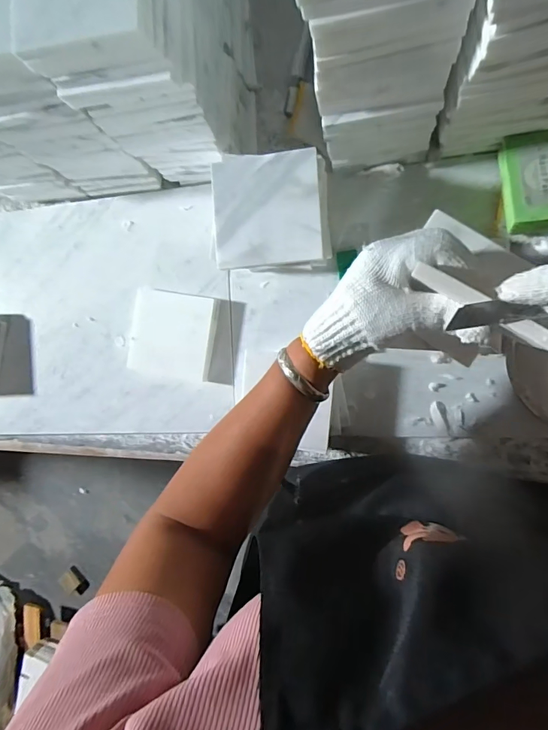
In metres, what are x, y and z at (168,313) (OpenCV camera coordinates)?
(-0.129, -0.064, 0.520)

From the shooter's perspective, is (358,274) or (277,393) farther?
(277,393)

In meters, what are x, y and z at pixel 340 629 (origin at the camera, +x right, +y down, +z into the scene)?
(0.033, 0.131, 0.211)

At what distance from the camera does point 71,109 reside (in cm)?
36.5

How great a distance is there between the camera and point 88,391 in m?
0.574

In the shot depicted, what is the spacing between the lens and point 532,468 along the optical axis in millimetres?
449

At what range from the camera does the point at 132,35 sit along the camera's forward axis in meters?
0.286

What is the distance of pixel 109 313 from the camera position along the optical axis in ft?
1.843

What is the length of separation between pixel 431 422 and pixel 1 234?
1.993ft

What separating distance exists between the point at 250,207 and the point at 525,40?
23.1 centimetres

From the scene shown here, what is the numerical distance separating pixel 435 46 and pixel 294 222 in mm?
161

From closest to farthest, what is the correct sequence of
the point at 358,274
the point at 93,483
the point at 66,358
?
1. the point at 358,274
2. the point at 66,358
3. the point at 93,483

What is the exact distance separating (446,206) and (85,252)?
0.451 meters

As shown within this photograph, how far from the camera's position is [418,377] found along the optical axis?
0.462m

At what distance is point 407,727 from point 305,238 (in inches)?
13.20

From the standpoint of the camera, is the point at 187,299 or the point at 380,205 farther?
the point at 187,299

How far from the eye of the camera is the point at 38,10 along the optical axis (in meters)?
0.289

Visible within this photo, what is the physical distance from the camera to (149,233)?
53.5 centimetres

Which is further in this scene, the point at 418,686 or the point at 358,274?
the point at 358,274

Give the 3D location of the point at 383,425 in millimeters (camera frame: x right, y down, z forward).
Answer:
(125, 68, 475)

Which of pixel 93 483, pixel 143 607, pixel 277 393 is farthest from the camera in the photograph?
pixel 93 483

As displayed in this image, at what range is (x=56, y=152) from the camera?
440 mm

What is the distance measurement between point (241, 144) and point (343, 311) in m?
0.273
